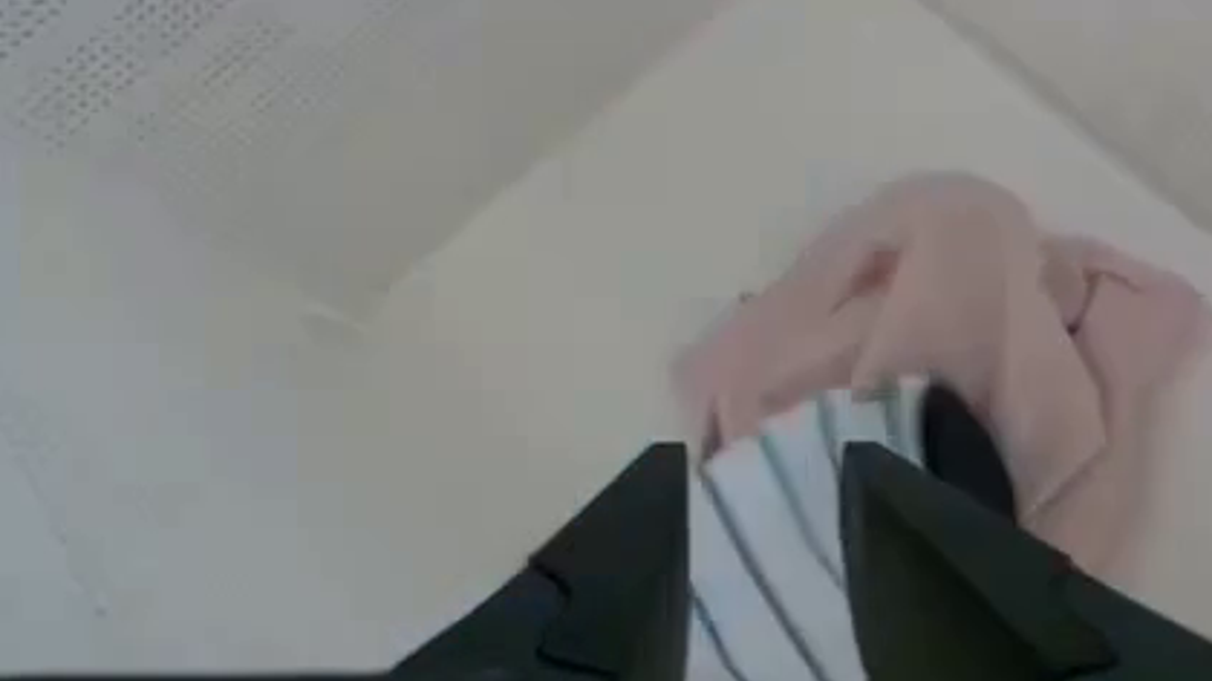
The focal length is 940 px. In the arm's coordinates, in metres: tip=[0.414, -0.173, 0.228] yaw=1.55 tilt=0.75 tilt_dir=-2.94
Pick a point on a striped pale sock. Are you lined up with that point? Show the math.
Striped pale sock: pixel (769, 552)
Spot straight below the gripper: (842, 601)
Offset right in the image ≈ -0.019 m
Offset up in the image ≈ 0.012 m
Image right, in the arm's axes = (cos(yaw), sin(yaw)) = (cos(1.55), sin(1.55)) = (0.021, 1.000)
Image up, in the arm's axes = (-sin(yaw), cos(yaw)) = (-1.000, 0.021)
Move = offset right × image right + offset up × image up = -0.019 × (0.021, 1.000) + 0.012 × (-1.000, 0.021) = (-0.012, -0.019) m
New position = tip + move = (0.414, -0.173) + (-0.012, -0.019) = (0.402, -0.192) m
Length of the move = √((-0.012)² + (-0.019)²) = 0.022 m
Lined up (within 0.02 m)? 0.022 ≥ 0.02, so no
